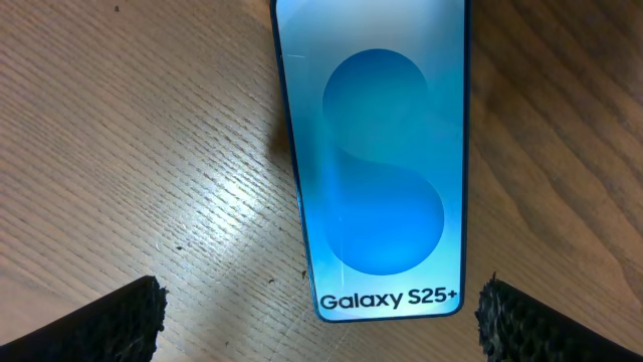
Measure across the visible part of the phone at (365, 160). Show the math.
Actual span ≈ 7.7 cm
Opposite edges: (292, 160), (467, 160)
Span in pixels = 467 − 292 = 175 px
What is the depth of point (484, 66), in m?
0.137
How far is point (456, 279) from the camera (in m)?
0.161
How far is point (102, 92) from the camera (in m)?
0.144
